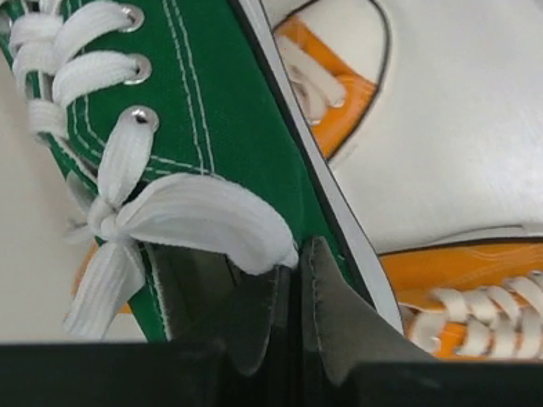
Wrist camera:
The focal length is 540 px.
lens-to-surface at (518, 324) distance: 28.1 cm
sensor-to-surface at (127, 226) distance: 11.7 cm
the surface at (203, 386)-the surface at (445, 77) closer to camera: the surface at (203, 386)
the surface at (510, 48) distance from viewpoint: 34.5 cm
viewer distance to the surface at (406, 191): 34.8 cm
